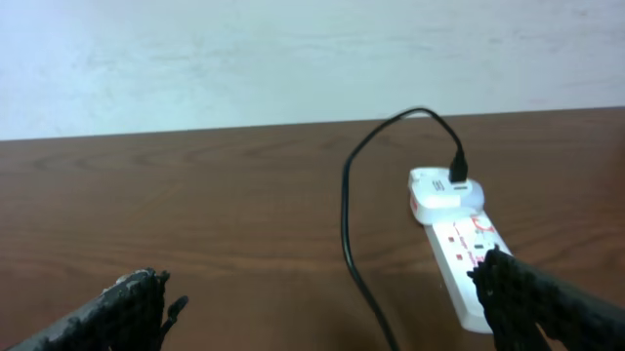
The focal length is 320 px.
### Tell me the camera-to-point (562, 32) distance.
about 20.0 inches

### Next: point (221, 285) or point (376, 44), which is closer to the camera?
point (221, 285)

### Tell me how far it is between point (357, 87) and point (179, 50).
about 12.7 inches

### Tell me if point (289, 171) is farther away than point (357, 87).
no

